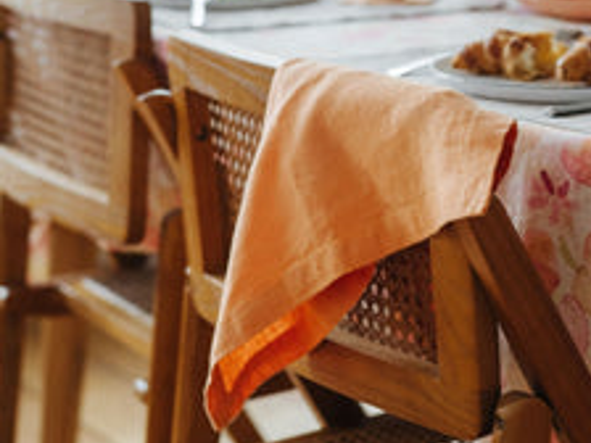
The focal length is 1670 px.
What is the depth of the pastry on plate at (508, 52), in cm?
154.6
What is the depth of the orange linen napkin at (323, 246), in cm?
126.5
